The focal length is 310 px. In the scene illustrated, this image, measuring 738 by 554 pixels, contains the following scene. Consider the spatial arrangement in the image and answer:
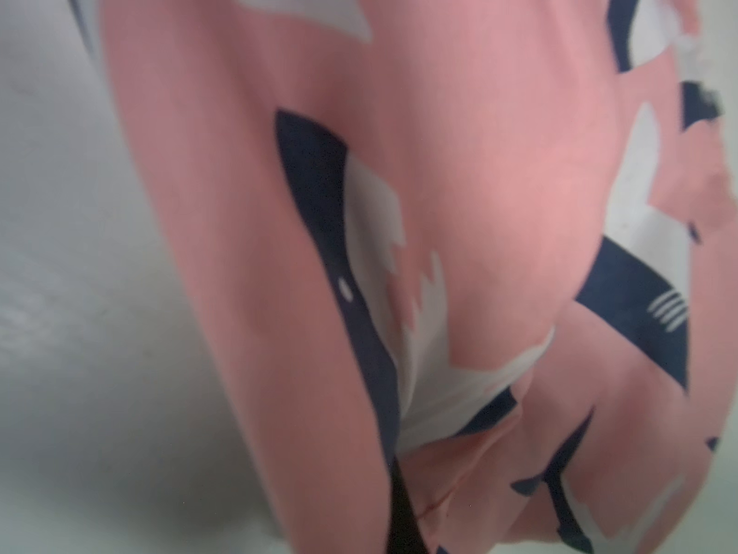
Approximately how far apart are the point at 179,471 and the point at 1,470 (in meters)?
0.036

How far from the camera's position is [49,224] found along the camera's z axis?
0.067 metres

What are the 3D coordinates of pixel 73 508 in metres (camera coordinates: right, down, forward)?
(-0.073, 0.053, 0.075)

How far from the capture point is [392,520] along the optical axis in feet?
0.208

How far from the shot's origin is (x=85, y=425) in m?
0.075

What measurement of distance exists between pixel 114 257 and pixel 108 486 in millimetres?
55

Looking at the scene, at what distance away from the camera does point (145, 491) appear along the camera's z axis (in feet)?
0.269

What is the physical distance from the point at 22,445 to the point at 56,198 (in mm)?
53

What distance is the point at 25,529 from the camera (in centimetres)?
7.2

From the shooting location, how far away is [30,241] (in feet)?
0.218

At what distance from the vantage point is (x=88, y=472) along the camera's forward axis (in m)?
0.076

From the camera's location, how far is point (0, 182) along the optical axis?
6.4 centimetres

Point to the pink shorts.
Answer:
(471, 192)

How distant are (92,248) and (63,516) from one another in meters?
0.061

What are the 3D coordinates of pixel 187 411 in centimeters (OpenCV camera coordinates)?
(-5.0, 3.4, 8.4)
